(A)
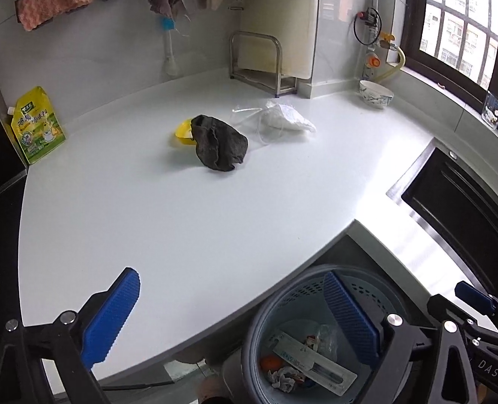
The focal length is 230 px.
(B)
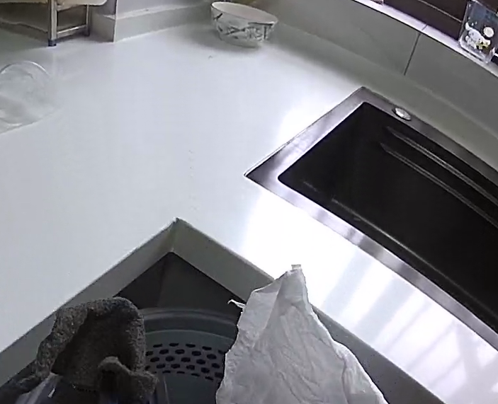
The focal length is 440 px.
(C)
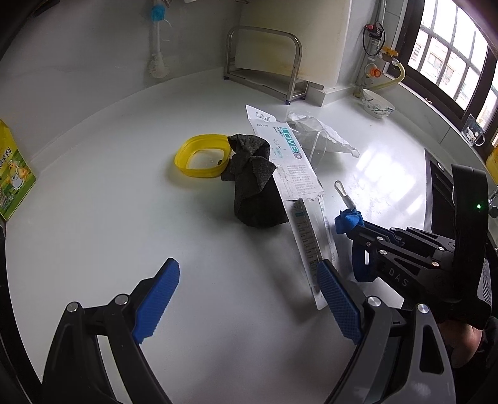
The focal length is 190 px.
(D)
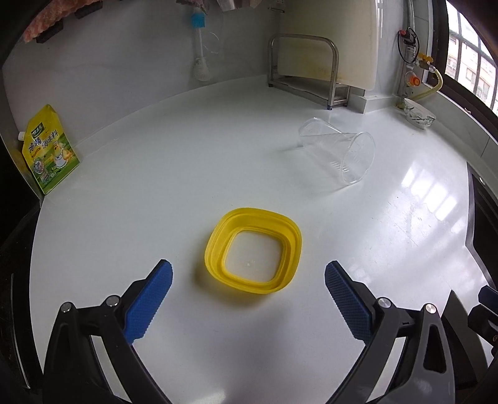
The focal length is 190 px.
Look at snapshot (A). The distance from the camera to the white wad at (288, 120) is 411 millimeters.
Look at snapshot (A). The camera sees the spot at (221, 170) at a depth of 361 millimeters.
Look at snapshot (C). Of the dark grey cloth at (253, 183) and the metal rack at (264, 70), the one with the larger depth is the metal rack.
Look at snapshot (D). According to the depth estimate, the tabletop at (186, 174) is 233 millimeters from the camera.
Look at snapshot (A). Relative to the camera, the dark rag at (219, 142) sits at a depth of 351 millimeters.
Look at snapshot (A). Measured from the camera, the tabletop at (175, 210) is 305 millimeters away.
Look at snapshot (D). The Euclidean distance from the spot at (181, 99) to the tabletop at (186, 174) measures 273 millimeters.
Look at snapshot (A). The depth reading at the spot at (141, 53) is 468 millimeters.
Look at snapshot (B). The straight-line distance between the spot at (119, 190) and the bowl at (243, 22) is 460 millimeters.
